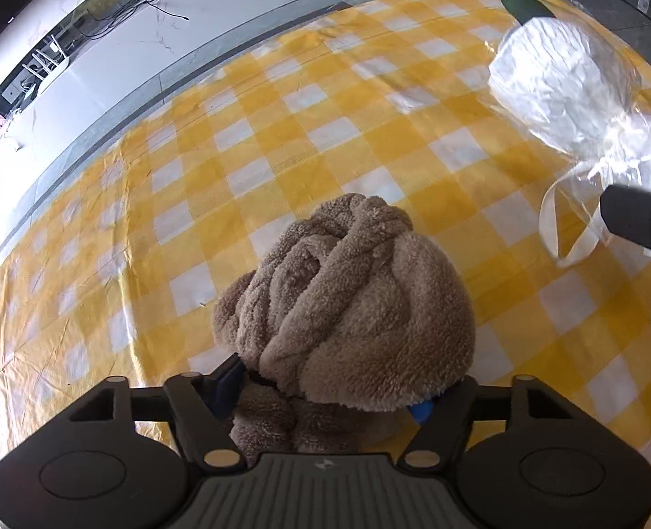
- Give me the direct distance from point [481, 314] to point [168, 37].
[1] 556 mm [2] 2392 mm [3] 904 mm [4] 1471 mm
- 4
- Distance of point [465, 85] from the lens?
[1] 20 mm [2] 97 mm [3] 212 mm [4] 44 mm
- 3
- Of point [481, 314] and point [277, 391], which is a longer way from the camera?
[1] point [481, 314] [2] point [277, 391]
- 1
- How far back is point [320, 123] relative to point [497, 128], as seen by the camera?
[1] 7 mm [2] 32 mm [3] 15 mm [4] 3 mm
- 2
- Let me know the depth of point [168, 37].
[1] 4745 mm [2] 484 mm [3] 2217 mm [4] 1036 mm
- 4
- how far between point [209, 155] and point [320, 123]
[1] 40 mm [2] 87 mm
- 2
